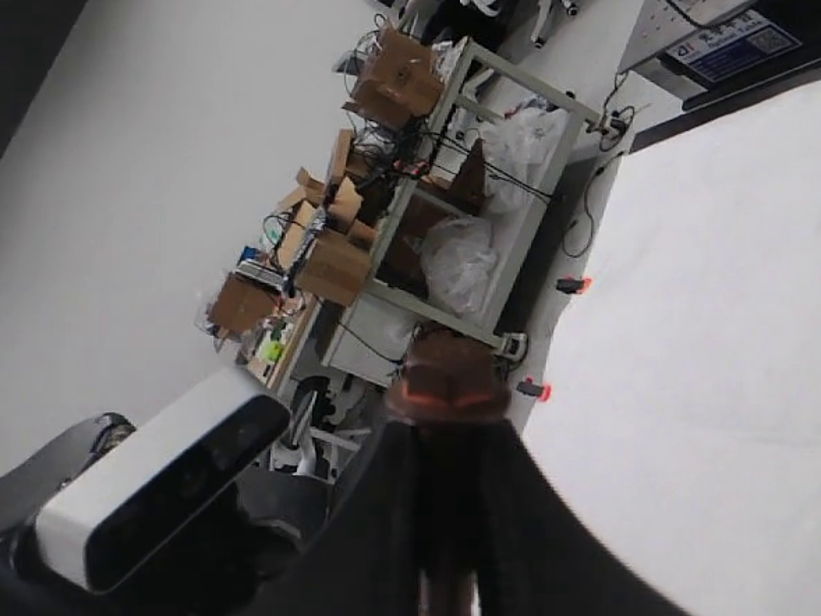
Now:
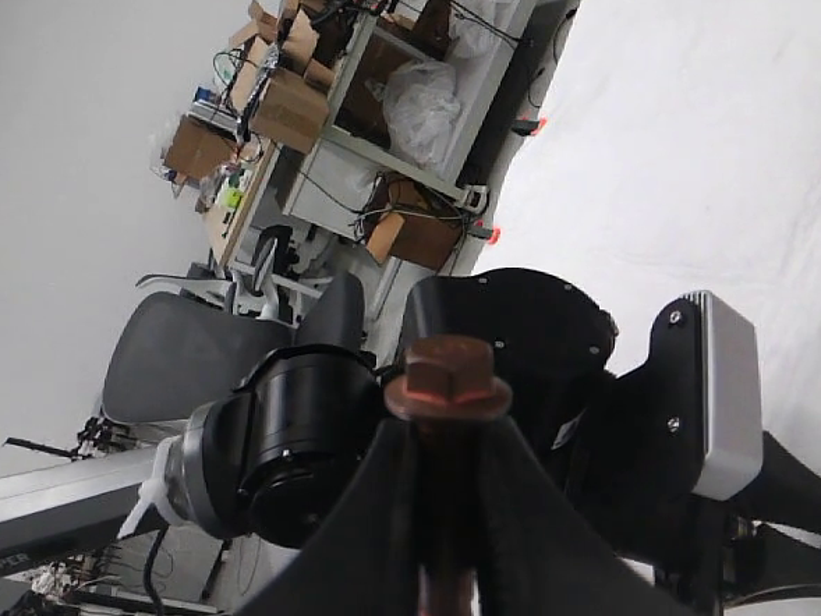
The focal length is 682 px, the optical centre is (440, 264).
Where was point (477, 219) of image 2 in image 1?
[518, 369]
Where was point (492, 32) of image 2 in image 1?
[525, 190]
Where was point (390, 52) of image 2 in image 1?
[429, 210]
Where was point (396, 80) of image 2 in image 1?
[434, 235]
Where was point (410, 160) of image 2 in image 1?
[448, 310]
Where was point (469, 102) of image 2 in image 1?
[504, 253]
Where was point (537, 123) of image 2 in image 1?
[582, 282]
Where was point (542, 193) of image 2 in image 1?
[593, 349]
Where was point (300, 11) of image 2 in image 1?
[345, 178]
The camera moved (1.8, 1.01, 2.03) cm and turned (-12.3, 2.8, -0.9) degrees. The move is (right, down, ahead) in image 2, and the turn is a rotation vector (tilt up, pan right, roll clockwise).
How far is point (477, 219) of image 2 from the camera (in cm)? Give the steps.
Match in image 1: (518, 369)
Lens distortion: small
Corrected for the turn = (518, 369) rotated by (12.3, -2.8, 0.9) degrees = (483, 222)
Shift in x = 483 - 477 = 6 px, too small to triangulate
Estimated depth ≈ 265.2 cm
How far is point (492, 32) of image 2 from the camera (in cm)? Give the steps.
Match in image 1: (525, 190)
Lens distortion: small
Corrected for the turn = (525, 190) rotated by (12.3, -2.8, 0.9) degrees = (497, 38)
Shift in y = 38 - 32 = 6 px, too small to triangulate
Estimated depth ≈ 255.5 cm
